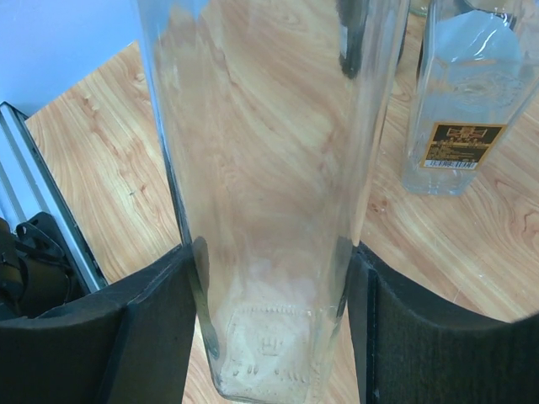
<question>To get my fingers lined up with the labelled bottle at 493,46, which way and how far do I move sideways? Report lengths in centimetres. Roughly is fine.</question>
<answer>11 right</answer>
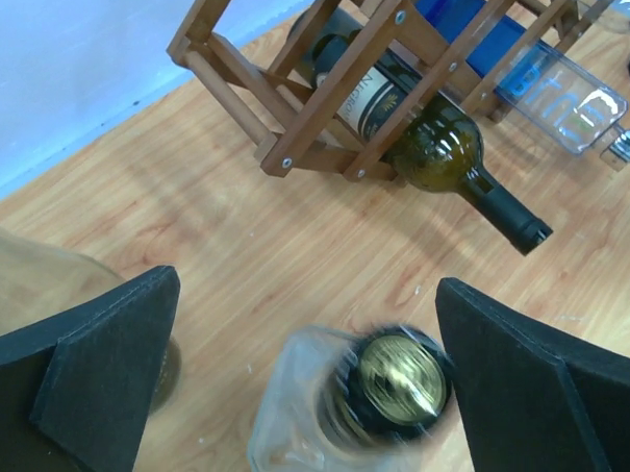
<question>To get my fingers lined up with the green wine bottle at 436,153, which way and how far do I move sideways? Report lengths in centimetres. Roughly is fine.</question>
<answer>10 right</answer>
